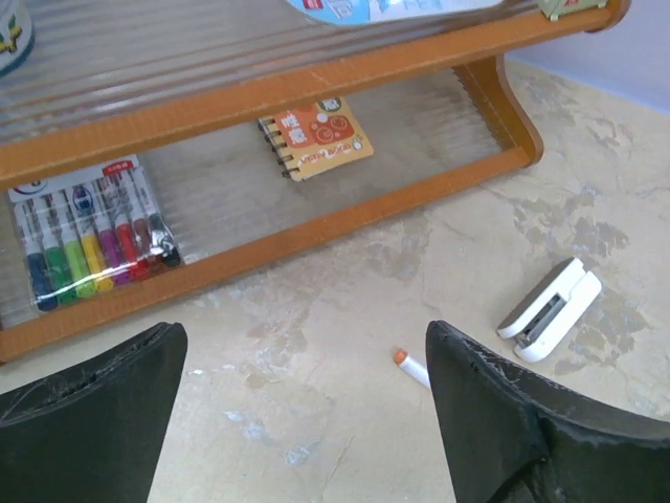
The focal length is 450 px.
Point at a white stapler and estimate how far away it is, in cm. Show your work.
Location: (556, 303)
Edges: (514, 349), (588, 271)
Apparent size = sqrt((588 - 514)^2 + (349 - 271)^2) = 108 px
True size ≈ 9.8 cm
Depth = focal length * true size / apparent size = 450 * 9.8 / 108 = 40.8 cm
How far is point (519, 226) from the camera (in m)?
0.435
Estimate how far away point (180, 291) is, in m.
0.335
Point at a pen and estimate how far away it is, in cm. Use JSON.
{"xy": [38, 269], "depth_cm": 31.1}
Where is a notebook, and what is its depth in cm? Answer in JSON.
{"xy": [315, 135], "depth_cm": 39.2}
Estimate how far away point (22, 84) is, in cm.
22.9
